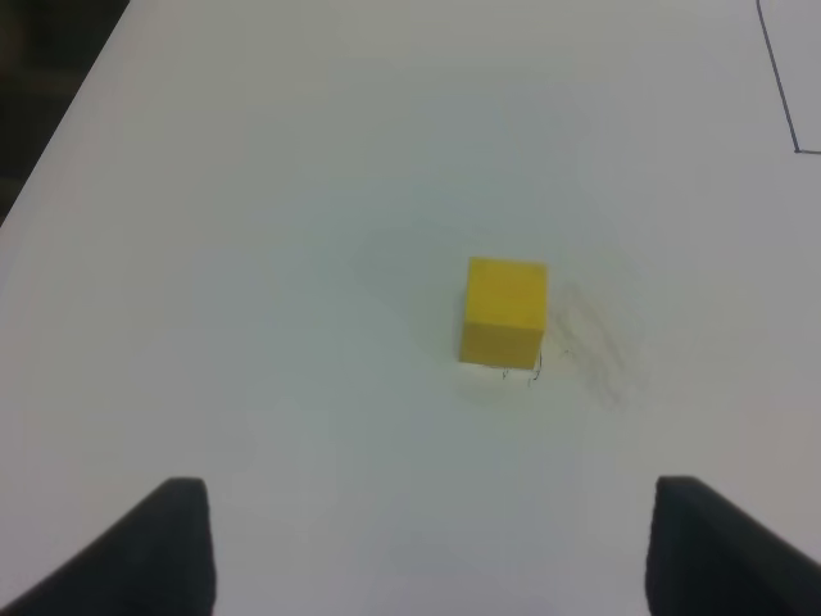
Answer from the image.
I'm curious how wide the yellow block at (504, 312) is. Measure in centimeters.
3.9 cm
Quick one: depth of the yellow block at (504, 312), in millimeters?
374 mm
